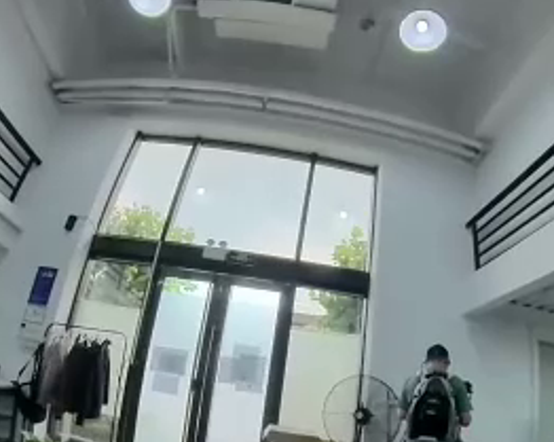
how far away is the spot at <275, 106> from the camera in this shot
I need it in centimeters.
about 453.8 centimeters
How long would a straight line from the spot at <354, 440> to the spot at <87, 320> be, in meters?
about 3.436 meters
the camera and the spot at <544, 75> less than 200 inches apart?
yes
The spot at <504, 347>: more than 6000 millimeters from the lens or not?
no
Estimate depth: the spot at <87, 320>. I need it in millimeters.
about 3562 millimeters
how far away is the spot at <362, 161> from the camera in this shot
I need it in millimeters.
about 4757 millimeters
